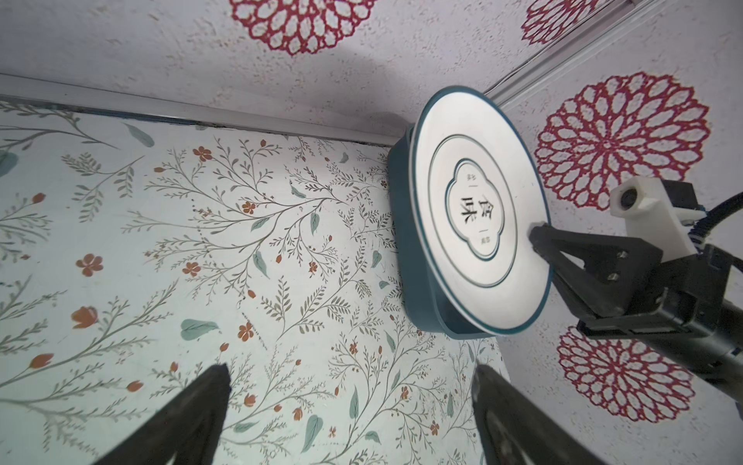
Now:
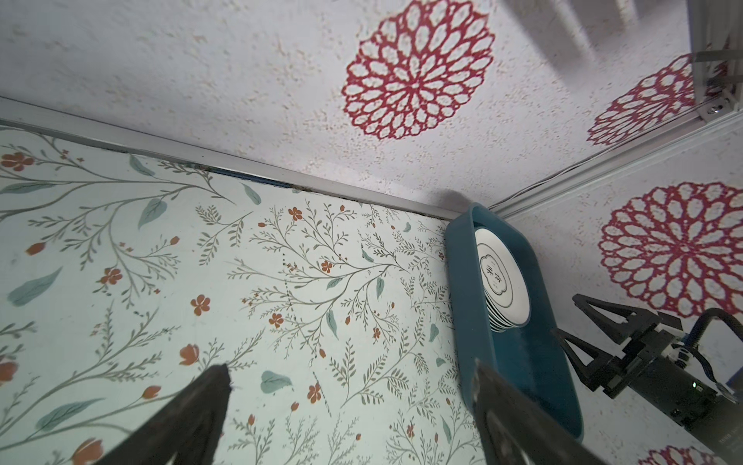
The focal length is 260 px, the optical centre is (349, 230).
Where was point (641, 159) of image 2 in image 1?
[574, 57]
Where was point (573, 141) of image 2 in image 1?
[508, 41]
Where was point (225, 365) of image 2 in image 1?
[134, 321]
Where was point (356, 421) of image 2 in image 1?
[294, 349]
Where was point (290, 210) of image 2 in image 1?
[196, 151]
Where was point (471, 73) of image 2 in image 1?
out of view
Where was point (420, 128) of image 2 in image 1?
[336, 37]
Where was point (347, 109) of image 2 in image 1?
[237, 16]
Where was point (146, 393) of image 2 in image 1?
[35, 362]
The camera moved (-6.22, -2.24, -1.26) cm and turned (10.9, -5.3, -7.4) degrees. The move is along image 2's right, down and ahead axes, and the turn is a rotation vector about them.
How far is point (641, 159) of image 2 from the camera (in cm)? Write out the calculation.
Same point in image 1: (574, 57)
Lens distortion: small, but non-square pixels can throw off triangulation
Estimated depth ≈ 47.2 cm
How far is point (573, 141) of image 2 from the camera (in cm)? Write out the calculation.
Same point in image 1: (508, 41)
Lens distortion: small, but non-square pixels can throw off triangulation
Estimated depth ≈ 45.7 cm
